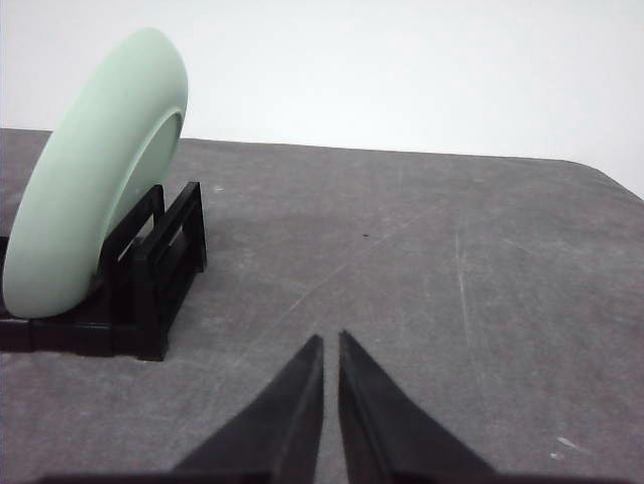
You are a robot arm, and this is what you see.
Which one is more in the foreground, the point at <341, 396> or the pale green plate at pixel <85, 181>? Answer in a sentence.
Comparing the point at <341, 396> with the pale green plate at pixel <85, 181>, the nearer to the camera is the point at <341, 396>.
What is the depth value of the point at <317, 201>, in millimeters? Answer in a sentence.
The point at <317, 201> has a depth from the camera of 530 millimeters.
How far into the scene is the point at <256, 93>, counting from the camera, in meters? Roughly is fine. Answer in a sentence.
The range from the camera to the point at <256, 93> is 0.68 meters.
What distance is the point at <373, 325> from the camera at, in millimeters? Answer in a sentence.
Looking through the camera, the point at <373, 325> is about 340 millimeters away.
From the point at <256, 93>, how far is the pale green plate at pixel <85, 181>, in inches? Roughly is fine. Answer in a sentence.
The point at <256, 93> and the pale green plate at pixel <85, 181> sit about 20 inches from each other.
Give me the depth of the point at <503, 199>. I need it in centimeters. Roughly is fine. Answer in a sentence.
The estimated depth of the point at <503, 199> from the camera is 57 centimeters.
